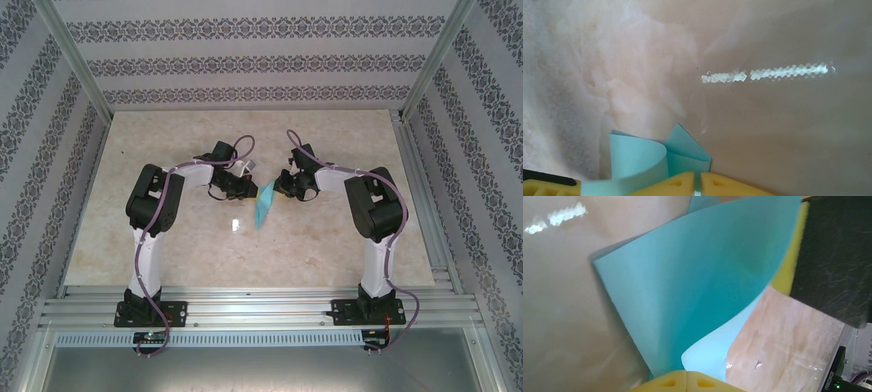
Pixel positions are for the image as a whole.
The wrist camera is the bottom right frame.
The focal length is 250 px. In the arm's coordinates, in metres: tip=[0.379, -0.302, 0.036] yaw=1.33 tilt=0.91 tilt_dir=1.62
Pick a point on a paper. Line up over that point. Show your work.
Paper: pixel (695, 270)
Spot straight below the gripper: (661, 372)
Gap right in the image ~ 0.013 m
Gap up in the image ~ 0.040 m
Image right, in the arm's axes = (cos(yaw), sin(yaw)) = (cos(1.33), sin(1.33)) = (0.238, 0.971)
Image up, in the arm's axes = (-sin(yaw), cos(yaw)) = (-0.971, 0.238)
Move = gap right * image right + gap up * image up = 0.013 * (0.238, 0.971) + 0.040 * (-0.971, 0.238) = (-0.036, 0.022) m
Goal = tip + move = (0.379, -0.302) + (-0.036, 0.022) = (0.343, -0.280) m
Length of the move = sqrt((-0.036)**2 + 0.022**2) = 0.042 m
Lined up to begin with (within 0.02 m)? 0.042 >= 0.02, so no
